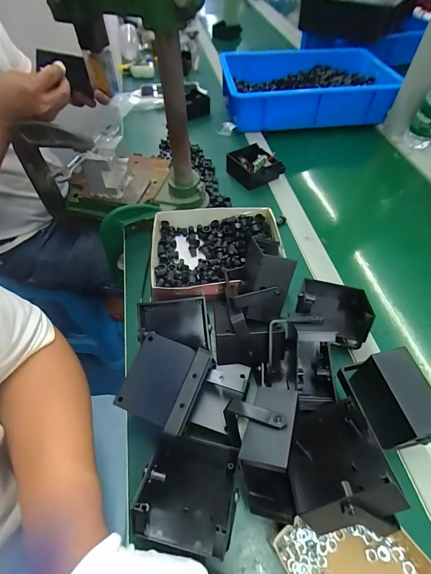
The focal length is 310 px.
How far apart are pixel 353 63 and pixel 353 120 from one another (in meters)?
0.211

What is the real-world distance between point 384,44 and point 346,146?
1.293ft

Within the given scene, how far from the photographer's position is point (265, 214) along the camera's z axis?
52.5cm

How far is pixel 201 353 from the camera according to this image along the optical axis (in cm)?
31.6

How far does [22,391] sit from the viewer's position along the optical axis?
0.985 ft

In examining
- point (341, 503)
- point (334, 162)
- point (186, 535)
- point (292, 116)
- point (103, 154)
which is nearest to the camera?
point (341, 503)

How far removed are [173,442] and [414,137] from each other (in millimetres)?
832

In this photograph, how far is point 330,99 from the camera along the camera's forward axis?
0.684 meters

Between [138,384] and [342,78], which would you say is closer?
[138,384]

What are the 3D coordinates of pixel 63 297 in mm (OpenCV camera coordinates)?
(-383, 26, 773)

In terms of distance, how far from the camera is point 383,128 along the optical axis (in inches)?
28.92

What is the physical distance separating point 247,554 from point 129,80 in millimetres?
1177

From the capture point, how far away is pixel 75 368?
336 mm

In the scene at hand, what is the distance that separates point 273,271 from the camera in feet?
1.110

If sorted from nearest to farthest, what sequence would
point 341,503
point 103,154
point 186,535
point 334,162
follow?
point 341,503 → point 186,535 → point 103,154 → point 334,162

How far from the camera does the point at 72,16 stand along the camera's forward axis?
0.407 meters

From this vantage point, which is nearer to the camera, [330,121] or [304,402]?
[304,402]

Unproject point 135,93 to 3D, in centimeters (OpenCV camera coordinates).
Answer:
(-22.3, -54.2, 85.5)

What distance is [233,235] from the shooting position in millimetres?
512

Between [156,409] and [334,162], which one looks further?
[334,162]

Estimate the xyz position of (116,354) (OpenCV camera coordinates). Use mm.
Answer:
(-361, 247, 1112)

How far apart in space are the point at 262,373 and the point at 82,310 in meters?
0.654

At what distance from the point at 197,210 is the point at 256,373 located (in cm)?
29.4
